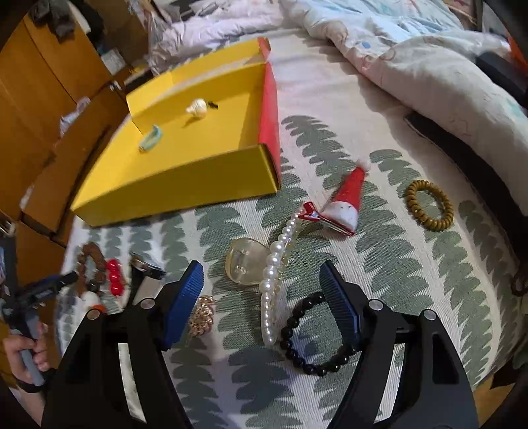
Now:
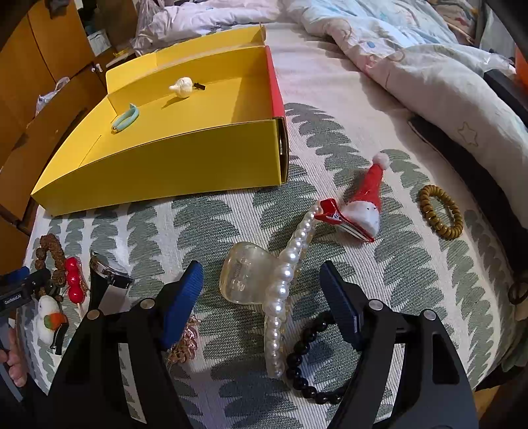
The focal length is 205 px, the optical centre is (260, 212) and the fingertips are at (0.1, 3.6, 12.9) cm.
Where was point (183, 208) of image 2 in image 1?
[204, 215]
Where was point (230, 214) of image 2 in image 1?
[239, 217]
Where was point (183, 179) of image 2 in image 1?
[201, 193]
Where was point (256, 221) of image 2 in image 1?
[259, 222]
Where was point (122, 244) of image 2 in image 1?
[156, 245]
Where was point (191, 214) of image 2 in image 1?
[209, 219]
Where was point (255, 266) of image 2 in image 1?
[253, 256]
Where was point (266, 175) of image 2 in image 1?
[263, 186]
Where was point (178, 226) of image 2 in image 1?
[200, 229]
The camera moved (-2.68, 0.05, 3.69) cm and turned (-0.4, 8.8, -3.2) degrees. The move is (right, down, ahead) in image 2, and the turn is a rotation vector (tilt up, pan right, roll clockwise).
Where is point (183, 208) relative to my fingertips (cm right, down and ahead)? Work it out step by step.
Same point in image 1: (204, 215)
Lens distortion: too large to triangulate
Depth ~ 15.3 cm
Right of the camera ~ -6.0 cm
Down from the camera ~ -0.3 cm
Offset = (right, down, depth) - fingertips = (-6.0, -0.3, 15.3) - (0.1, 3.6, 12.9) = (-6.1, -3.9, 2.4) cm
Would closing now pinch that exact spot? no
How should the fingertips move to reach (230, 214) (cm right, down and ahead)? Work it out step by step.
Same point in image 1: (239, 217)
Lens distortion: small
With the camera's turn undone = (239, 217) rotated by (0.4, -8.8, 3.2) degrees = (206, 214)
Disparity in x = 206 - 230 = -24 px
Pixels from centre = 206 - 260 = -54 px
Depth = (focal length * move right - pixels from centre * move ahead) / disparity = (205 * (-2.68) - (-54) * 3.69) / (-24) = (-549.4 - (-199.26)) / (-24) = -350.14 / (-24) = 14.6 cm
Right of the camera = (x - centre x) * depth / focal length = (230 - 260) * 14.6 / 205 = -2.1 cm
Down from the camera = (y - centre y) * depth / focal length = (214 - 212) * 14.6 / 205 = 0.1 cm
Offset = (right, down, depth) - fingertips = (-2.1, 0.1, 14.6) - (0.1, 3.6, 12.9) = (-2.2, -3.5, 1.7) cm
Would closing now pinch that exact spot? no
